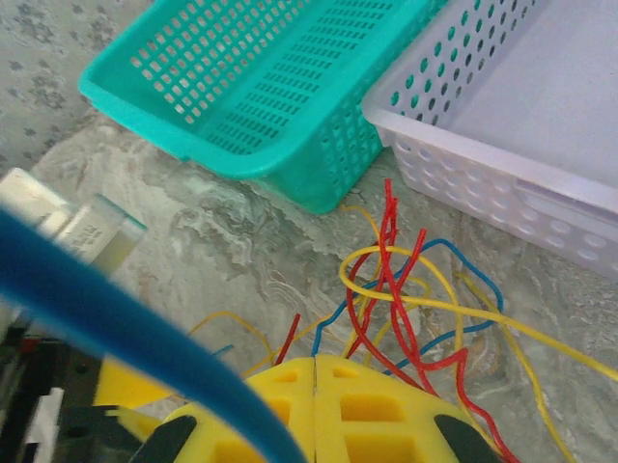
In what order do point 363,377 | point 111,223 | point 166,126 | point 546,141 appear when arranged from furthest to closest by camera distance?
point 546,141, point 166,126, point 111,223, point 363,377

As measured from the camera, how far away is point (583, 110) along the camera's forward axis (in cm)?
24.4

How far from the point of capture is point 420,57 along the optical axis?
22.0 centimetres

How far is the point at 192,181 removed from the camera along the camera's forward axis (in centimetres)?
35.9

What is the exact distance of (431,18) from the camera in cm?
21.9

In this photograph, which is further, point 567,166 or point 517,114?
point 517,114

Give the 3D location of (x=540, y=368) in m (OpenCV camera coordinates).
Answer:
(0.115, 0.069, 0.187)

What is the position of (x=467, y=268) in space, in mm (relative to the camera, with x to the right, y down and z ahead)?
(94, 22, 224)

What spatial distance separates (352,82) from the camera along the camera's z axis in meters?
0.18

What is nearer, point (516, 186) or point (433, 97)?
point (516, 186)

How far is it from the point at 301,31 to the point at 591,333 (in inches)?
15.09

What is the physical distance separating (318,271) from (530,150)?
161mm

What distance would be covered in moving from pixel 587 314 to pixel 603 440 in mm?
57

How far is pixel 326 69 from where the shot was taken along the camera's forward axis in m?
0.36

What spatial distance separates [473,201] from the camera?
210 millimetres

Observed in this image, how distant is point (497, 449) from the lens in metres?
0.18

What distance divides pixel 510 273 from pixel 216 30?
341mm
